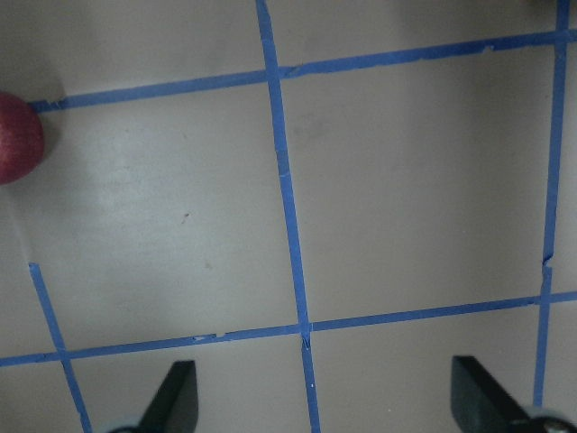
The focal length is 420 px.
Input: How far is the red apple laterally from where the fingertips are (centimeters)?
Output: 21.8 cm to the left or so.
Input: Where along the depth axis is the red apple, counting from the camera (centimeters)?
Output: Estimated at 31.9 cm.
